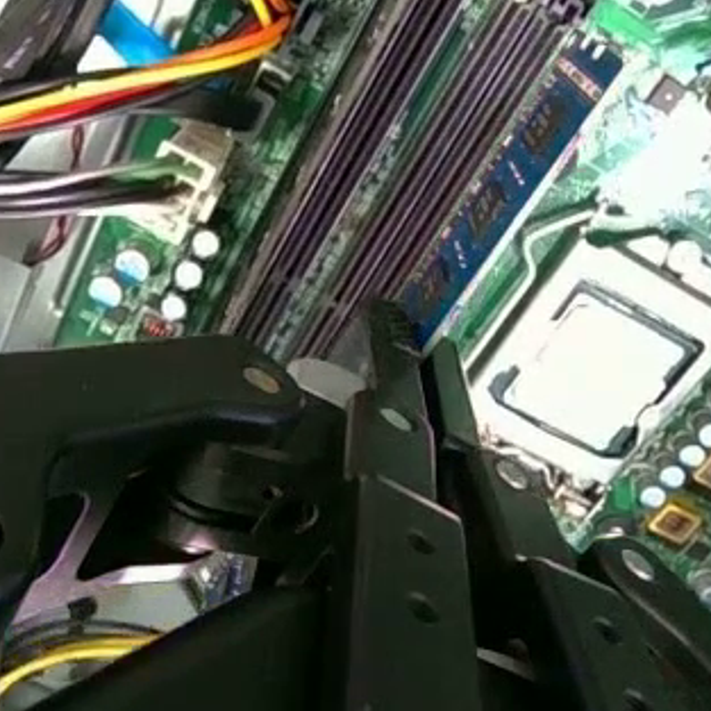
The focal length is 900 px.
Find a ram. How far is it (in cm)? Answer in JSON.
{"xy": [514, 189], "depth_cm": 16.1}
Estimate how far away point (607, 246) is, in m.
0.200
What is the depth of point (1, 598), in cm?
7.1
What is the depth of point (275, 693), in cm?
7.8
